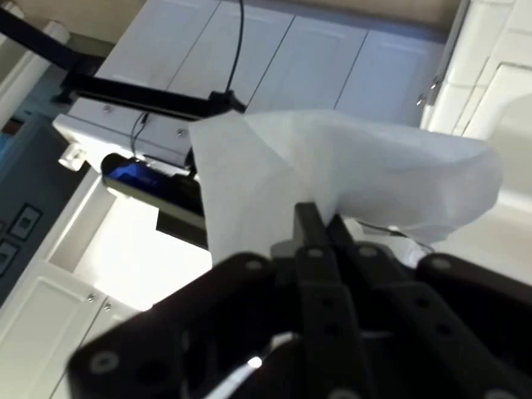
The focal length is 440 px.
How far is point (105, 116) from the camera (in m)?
1.853
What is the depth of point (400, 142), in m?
0.169
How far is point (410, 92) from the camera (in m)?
1.669
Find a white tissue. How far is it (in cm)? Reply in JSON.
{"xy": [364, 169], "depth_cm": 16.8}
